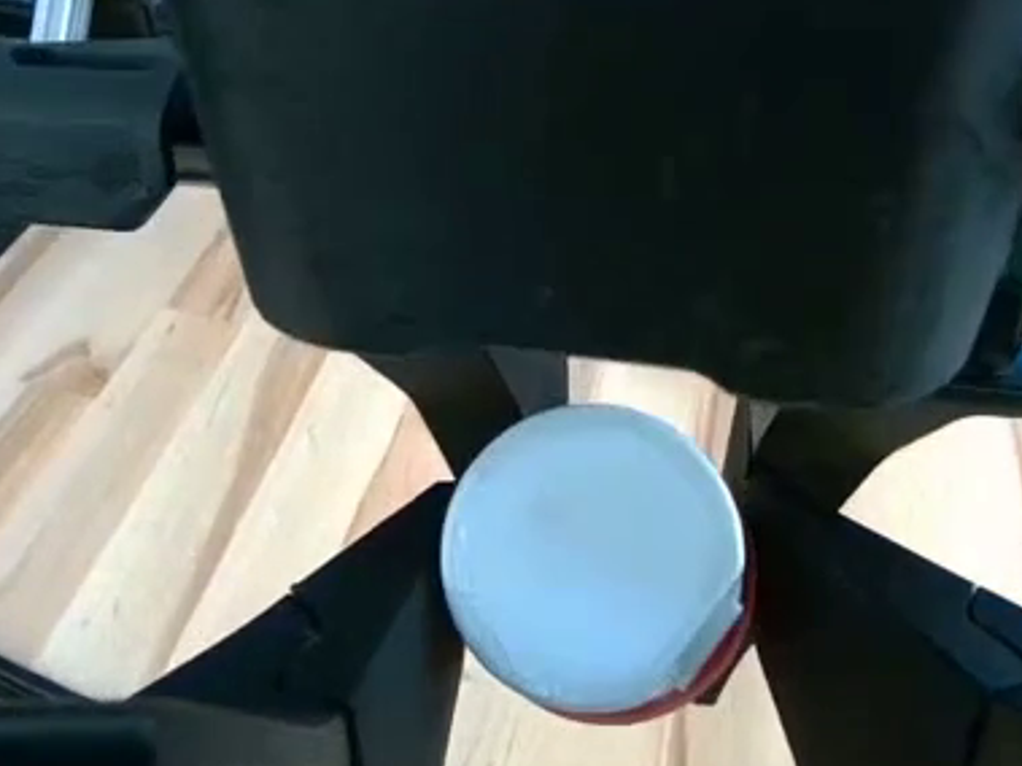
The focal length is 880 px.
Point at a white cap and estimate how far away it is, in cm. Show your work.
Position in the image: (594, 527)
Edge pixels: (593, 405), (593, 713)
Apparent size = 713 - 405 = 308 px
Physical size: about 2.8 cm
Distance = focal length * physical size / apparent size = 880 * 2.8 / 308 = 8.0 cm
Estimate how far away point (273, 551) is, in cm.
35.2
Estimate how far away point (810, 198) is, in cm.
4.4
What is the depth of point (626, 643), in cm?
8.0
